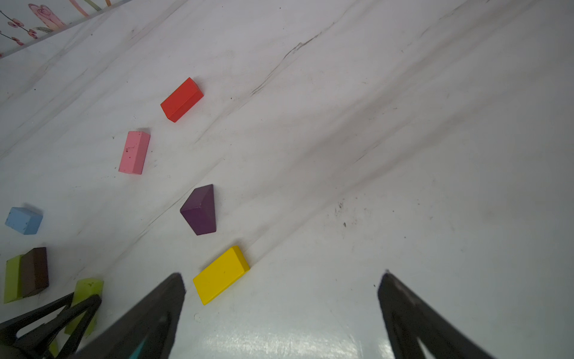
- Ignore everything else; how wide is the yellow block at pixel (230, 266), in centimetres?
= 3.1
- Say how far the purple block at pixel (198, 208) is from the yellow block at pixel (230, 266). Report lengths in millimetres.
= 71
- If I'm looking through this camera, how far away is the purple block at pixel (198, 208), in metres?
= 0.233
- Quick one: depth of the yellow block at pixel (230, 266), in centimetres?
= 22.3
